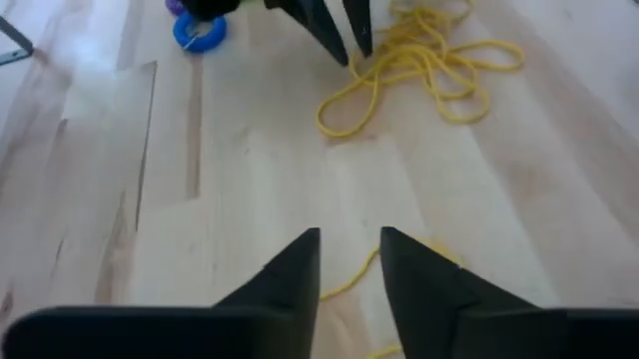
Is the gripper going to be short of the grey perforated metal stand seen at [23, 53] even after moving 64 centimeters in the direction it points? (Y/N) N
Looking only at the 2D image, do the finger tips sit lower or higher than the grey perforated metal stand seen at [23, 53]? Lower
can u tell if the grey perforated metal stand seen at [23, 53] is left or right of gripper Left
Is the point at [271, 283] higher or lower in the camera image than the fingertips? Lower
